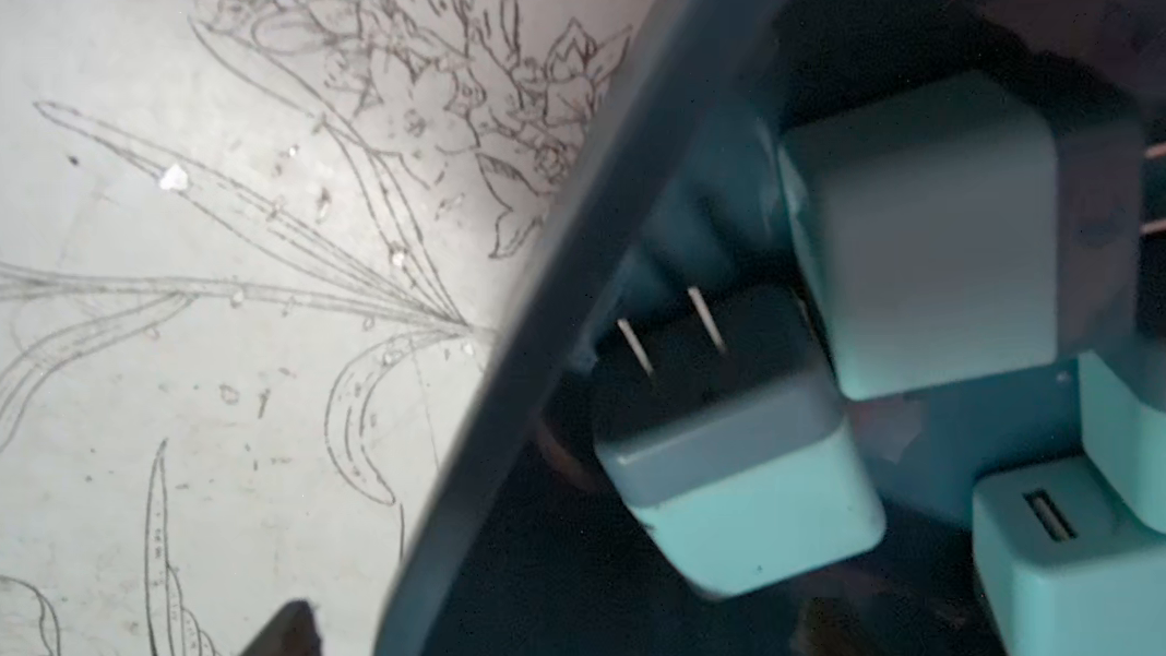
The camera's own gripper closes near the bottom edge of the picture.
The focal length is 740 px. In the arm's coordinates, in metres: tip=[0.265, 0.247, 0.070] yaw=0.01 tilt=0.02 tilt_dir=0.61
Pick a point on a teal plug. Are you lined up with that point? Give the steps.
Teal plug: at (722, 427)
Spot straight below the gripper: (565, 351)
Gap right in the image ≈ 0.024 m
Gap up in the image ≈ 0.010 m (measured in the arm's xy plane; from this camera angle, the point appears below the landing spot)
Image right, in the arm's axes = (cos(yaw), sin(yaw)) = (cos(0.01), sin(0.01)) = (1.000, 0.010)
Image up, in the arm's axes = (-sin(yaw), cos(yaw)) = (-0.010, 1.000)
Move = gap right × image right + gap up × image up = 0.024 × (1.000, 0.010) + 0.010 × (-0.010, 1.000) = (0.024, 0.010) m
Goal = tip + move = (0.265, 0.247) + (0.024, 0.010) = (0.289, 0.257) m
Length of the move = √(0.024² + 0.010²) = 0.026 m
Lined up (within 0.02 m)? 0.026 ≥ 0.02, so no
